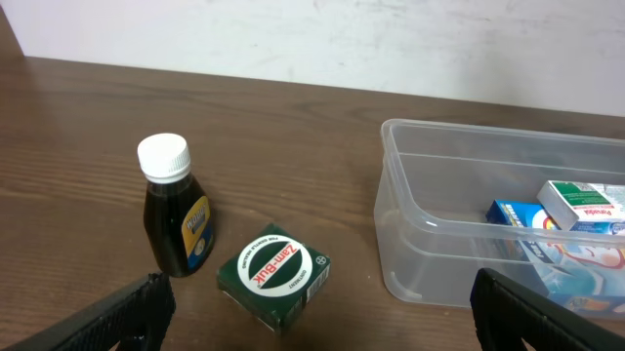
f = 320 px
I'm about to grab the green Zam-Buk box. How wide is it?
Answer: ~63 millimetres
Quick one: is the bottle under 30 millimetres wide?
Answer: No
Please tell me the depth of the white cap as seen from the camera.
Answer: ~201 millimetres
